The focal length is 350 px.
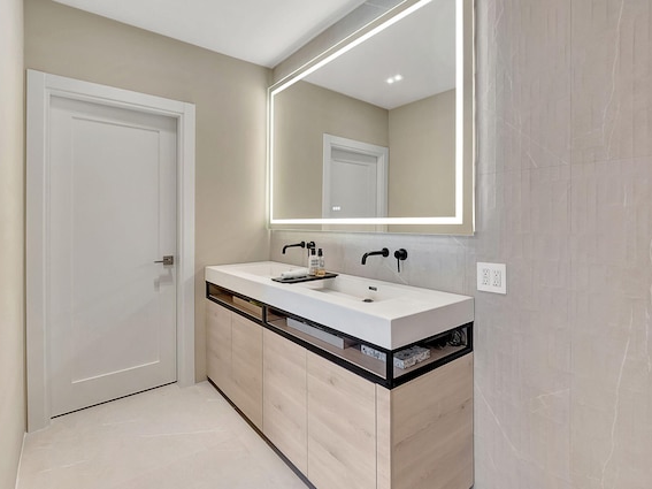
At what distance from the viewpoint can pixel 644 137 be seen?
1.12 meters

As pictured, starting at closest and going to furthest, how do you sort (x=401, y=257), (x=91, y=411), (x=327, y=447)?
(x=327, y=447)
(x=401, y=257)
(x=91, y=411)

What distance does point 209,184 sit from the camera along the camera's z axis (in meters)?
2.73

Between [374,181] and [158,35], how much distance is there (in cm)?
190

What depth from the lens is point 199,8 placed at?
2190mm

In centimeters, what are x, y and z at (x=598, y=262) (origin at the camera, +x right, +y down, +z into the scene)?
(97, 7, 123)

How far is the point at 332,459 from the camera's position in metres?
1.48

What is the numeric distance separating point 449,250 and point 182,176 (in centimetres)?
199

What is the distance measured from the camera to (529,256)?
4.60 ft

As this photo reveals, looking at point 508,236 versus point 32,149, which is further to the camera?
point 32,149

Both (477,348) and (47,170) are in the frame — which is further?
(47,170)

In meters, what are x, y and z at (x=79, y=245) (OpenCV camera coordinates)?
(-1.65, 0.01, 2.33)

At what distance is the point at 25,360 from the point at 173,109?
189 centimetres

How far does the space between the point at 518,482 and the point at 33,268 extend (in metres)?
2.78

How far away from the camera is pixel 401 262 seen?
190 cm

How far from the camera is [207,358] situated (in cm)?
275

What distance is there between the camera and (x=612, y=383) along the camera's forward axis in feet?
3.96

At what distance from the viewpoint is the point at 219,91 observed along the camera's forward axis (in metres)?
2.76

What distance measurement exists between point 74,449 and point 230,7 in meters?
2.77

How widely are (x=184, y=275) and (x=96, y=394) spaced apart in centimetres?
98

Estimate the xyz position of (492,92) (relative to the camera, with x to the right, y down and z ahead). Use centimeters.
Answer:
(73, -67, 151)

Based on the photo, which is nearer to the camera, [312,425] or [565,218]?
[565,218]

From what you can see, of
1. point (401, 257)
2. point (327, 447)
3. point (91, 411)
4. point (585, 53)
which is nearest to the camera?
point (585, 53)
